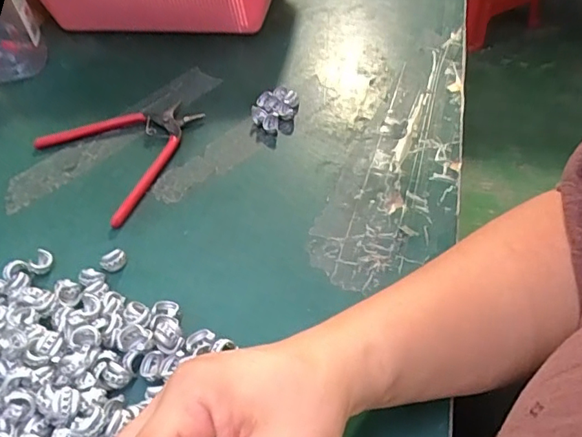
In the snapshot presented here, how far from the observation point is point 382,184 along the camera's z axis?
1.331 ft

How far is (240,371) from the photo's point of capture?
20.3cm

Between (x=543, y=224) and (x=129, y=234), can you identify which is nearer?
(x=543, y=224)

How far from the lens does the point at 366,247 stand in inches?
14.47

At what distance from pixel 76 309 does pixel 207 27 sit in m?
0.347

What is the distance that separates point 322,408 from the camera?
0.206 metres

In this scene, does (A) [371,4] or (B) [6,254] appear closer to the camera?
(B) [6,254]

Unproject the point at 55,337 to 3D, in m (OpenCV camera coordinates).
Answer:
(-0.142, 0.072, 0.312)

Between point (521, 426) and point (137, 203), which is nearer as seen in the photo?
point (521, 426)

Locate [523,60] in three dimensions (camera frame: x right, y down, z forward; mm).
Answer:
(824, -560, 1829)

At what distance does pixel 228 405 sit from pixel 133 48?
476mm

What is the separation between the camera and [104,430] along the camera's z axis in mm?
279

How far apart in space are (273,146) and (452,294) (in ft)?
0.757

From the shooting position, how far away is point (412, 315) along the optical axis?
252 mm

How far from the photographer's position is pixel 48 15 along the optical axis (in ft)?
1.894

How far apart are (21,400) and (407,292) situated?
8.58 inches

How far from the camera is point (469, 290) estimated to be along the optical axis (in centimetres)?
26.6

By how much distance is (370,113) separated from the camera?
469 millimetres

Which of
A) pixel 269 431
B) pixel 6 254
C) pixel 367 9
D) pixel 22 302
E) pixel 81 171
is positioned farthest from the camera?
pixel 367 9

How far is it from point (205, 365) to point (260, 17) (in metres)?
0.435

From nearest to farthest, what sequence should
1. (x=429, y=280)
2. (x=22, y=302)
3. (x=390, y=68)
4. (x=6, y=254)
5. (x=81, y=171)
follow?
(x=429, y=280) → (x=22, y=302) → (x=6, y=254) → (x=81, y=171) → (x=390, y=68)

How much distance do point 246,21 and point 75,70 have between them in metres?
0.192

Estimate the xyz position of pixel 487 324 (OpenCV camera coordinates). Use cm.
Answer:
(10.0, 5.4, 26.2)
